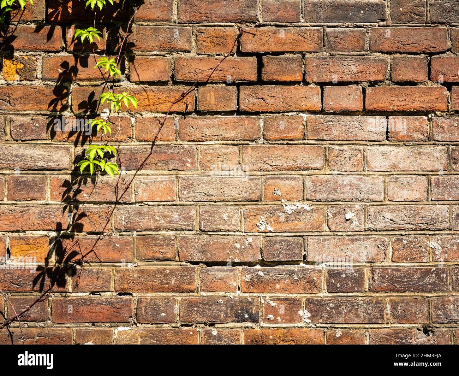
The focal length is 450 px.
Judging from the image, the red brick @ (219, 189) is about 0.8 feet long.
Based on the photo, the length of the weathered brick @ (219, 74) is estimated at 0.8 feet.
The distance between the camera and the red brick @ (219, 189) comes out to 4.6 feet.
